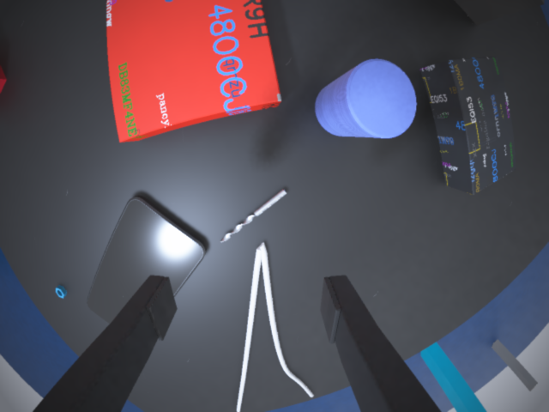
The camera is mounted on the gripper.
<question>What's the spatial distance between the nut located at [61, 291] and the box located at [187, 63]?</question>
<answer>I get 26.8 cm.</answer>
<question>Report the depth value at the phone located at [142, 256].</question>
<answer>The depth is 17.7 cm.</answer>
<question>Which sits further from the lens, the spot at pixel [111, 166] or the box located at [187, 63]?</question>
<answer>The spot at pixel [111, 166] is further away.</answer>
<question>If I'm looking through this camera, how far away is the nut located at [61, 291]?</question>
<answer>Somewhere near 18.5 cm.</answer>
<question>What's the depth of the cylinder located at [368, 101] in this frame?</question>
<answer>Roughly 10.1 cm.</answer>
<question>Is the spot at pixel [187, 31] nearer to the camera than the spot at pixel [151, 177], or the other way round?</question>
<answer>It looks like the spot at pixel [187, 31] is nearer.</answer>
